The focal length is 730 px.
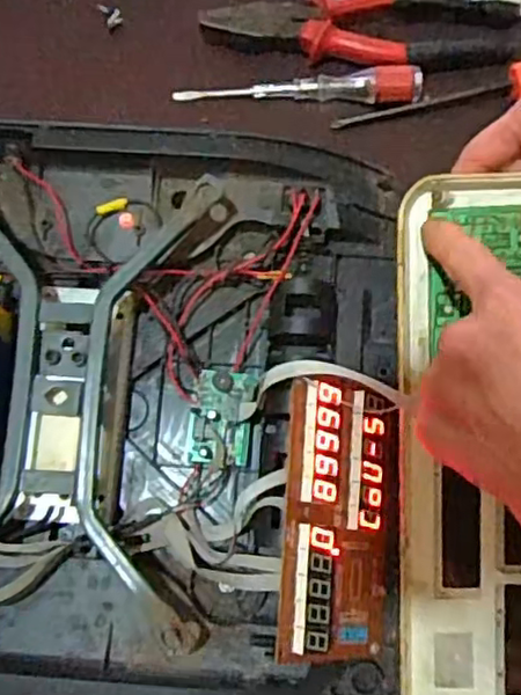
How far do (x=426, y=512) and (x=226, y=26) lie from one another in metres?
0.342

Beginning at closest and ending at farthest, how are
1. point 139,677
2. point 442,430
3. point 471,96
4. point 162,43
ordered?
1. point 442,430
2. point 139,677
3. point 471,96
4. point 162,43

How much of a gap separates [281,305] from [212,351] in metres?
0.057

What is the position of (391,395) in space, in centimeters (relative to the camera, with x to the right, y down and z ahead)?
(6.7, 2.5, 37.7)

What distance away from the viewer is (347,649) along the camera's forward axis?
395 millimetres

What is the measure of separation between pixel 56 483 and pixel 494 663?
268mm

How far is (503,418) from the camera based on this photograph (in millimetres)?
301

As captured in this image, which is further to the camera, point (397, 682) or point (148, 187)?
point (148, 187)

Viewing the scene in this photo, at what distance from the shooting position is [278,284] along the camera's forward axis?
0.431 m

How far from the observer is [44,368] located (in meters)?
0.410

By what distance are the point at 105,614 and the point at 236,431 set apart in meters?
0.127

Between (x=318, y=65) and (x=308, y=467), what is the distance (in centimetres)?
29.0

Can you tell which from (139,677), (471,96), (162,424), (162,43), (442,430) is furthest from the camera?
(162,43)

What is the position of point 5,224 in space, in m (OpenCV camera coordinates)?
(-0.162, -0.077, 0.462)

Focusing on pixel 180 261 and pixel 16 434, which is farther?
pixel 180 261

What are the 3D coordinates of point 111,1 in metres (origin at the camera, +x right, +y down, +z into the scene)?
(-0.113, -0.259, 0.559)

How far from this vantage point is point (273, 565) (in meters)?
0.396

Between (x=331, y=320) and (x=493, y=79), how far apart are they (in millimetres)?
214

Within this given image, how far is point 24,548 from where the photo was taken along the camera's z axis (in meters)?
0.407

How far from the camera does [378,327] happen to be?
45.6 cm

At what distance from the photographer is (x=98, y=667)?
0.392m

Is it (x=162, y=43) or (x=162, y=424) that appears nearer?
(x=162, y=424)

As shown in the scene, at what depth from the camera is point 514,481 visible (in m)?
0.295
